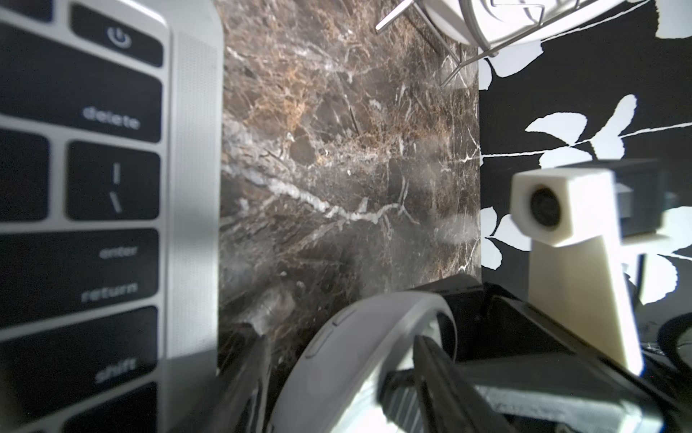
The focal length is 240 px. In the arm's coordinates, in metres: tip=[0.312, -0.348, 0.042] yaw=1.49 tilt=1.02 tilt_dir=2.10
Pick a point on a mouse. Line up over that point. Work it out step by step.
Mouse: at (355, 359)
Going straight down, the gripper lands at: (291, 328)
Gap right in the image ≈ -0.005 m, ignoring height (the point only appears right of the landing spot because of the viewpoint)
Gap up in the image ≈ 0.002 m
Image right, in the arm's axes = (cos(yaw), sin(yaw)) = (cos(1.49), sin(1.49)) = (0.081, 0.997)
Image up, in the arm's axes = (-sin(yaw), cos(yaw)) = (-0.997, 0.081)
Move = gap right × image right + gap up × image up = -0.005 × (0.081, 0.997) + 0.002 × (-0.997, 0.081) = (-0.002, -0.005) m
New position = tip + move = (0.312, -0.348) + (-0.002, -0.005) = (0.310, -0.353) m
Length of the move = √((-0.002)² + (-0.005)²) = 0.005 m
Lined up to begin with (within 0.02 m)? 0.005 < 0.02, so yes
